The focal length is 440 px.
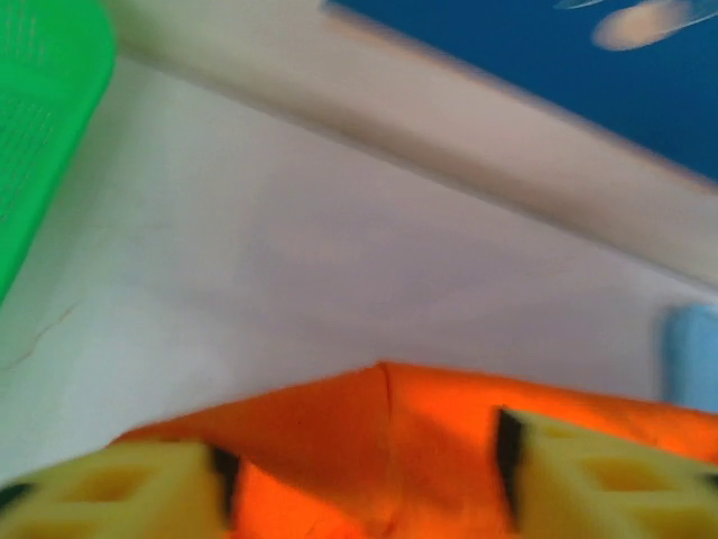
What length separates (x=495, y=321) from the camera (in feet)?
1.440

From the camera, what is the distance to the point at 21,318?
0.306 m

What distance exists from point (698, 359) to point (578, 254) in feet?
0.628

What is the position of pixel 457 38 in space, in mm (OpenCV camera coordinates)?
(69, -162, 309)

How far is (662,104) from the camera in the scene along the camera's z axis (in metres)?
0.331

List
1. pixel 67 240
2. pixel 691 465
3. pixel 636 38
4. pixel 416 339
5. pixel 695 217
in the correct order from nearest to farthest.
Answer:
1. pixel 691 465
2. pixel 636 38
3. pixel 67 240
4. pixel 416 339
5. pixel 695 217

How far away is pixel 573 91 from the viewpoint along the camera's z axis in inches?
13.19

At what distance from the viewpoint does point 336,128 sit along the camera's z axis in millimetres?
427

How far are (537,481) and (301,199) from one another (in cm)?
35.1

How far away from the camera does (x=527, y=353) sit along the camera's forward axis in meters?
0.443

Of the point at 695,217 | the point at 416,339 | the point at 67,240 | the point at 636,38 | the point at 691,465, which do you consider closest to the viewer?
the point at 691,465

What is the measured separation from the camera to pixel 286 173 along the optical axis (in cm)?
40.1

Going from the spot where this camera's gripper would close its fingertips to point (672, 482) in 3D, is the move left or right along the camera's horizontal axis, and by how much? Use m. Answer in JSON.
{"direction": "right", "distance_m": 0.043}

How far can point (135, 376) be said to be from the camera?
321mm

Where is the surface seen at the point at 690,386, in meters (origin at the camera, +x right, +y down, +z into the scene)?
(0.375, 0.134, 0.495)

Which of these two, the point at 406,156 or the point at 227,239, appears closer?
the point at 227,239

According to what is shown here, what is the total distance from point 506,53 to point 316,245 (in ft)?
0.694

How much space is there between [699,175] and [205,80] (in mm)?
456

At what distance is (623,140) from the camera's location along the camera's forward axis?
0.374 m

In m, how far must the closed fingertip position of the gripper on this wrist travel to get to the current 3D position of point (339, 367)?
0.286

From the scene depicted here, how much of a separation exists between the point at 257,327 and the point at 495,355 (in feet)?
0.753

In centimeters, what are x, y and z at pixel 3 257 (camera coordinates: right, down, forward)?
(-20.7, -0.6, 25.3)

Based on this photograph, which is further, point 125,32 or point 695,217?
point 695,217

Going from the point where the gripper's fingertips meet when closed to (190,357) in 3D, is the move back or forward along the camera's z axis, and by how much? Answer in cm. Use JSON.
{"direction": "forward", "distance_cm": 24.3}

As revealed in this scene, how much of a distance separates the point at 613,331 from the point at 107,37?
0.539m

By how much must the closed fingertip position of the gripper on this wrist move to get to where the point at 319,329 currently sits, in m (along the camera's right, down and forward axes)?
(-0.036, 0.017, 0.283)
